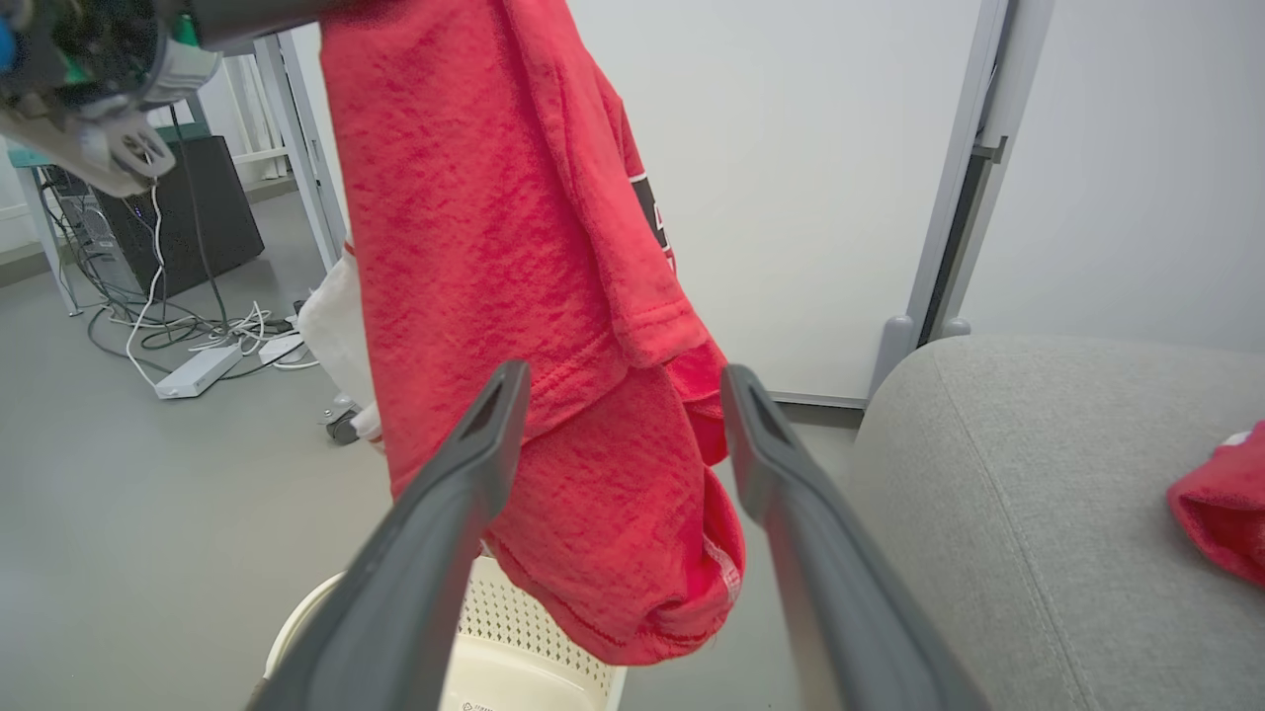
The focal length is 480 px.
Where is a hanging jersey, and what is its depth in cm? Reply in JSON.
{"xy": [494, 248], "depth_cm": 14.7}
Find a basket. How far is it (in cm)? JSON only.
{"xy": [514, 632], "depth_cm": 52.7}
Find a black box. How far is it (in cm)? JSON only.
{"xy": [213, 211], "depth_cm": 171.1}
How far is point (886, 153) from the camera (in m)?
0.636
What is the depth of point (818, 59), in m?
0.600
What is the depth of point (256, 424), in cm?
95.6
